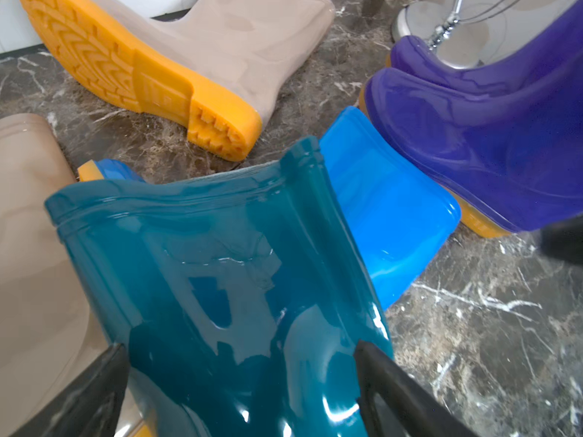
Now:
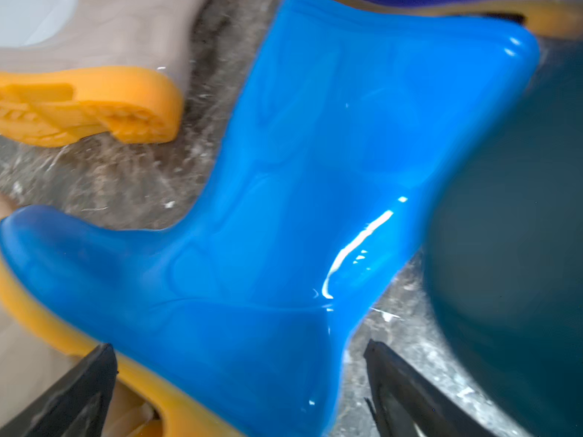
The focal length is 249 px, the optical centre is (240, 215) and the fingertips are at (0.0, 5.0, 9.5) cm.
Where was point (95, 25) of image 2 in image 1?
[214, 46]
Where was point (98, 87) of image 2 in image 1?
[214, 100]
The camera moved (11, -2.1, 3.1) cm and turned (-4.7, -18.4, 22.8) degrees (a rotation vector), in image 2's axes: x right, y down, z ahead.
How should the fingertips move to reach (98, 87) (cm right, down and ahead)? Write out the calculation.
In image 1: (214, 100)
Lens distortion: small
With the camera's turn undone = (214, 100) rotated by (4.7, 18.4, -22.8) degrees = (245, 80)
Shift in x = 245 - 98 = 147 px
Pixels from centre = 245 - 240 = 5 px
Depth = (focal length * move right - pixels from centre * move ahead) / shift = (249 * 11 - 5 * 3.1) / 147 = (2739 - 15.5) / 147 = 2723.5 / 147 = 18.5 cm
Right of the camera ~ -10.6 cm
Down from the camera ~ -8.9 cm
From the fingertips = (right, down, depth) - fingertips = (-10.6, -8.9, 18.5) - (0.0, 5.0, 9.5) = (-10.6, -13.9, 9.0) cm
Between the fingers? no
